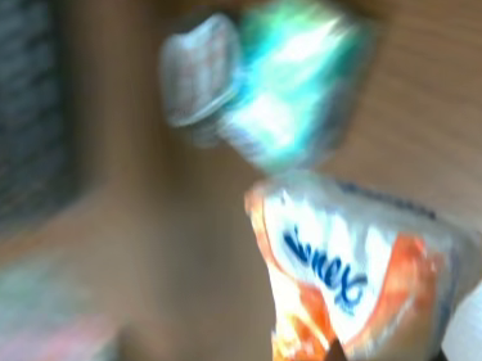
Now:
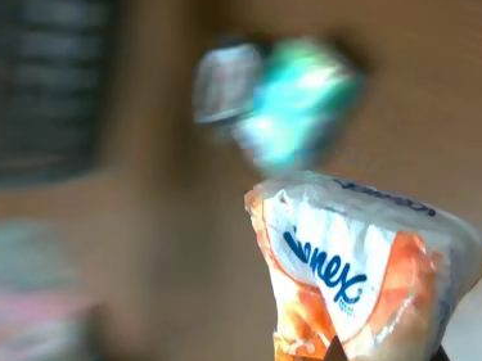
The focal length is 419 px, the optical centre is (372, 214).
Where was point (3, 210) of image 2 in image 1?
[7, 250]
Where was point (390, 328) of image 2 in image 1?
moved
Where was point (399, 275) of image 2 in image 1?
moved
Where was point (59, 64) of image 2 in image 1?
[14, 86]
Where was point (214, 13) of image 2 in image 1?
out of view
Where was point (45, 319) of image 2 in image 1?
[77, 353]
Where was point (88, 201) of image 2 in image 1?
[85, 228]
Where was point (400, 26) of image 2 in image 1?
out of view
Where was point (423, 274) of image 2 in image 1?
moved
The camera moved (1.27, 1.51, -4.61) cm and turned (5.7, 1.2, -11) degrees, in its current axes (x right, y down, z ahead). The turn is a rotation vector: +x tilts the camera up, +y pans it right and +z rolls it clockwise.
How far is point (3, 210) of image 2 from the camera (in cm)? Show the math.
Match in image 1: (7, 250)
Lens distortion: too large to triangulate
Estimated depth ≈ 67.6 cm
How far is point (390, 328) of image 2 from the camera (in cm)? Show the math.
Match in image 1: it moved, so can't triangulate
Estimated depth ≈ 7.4 cm
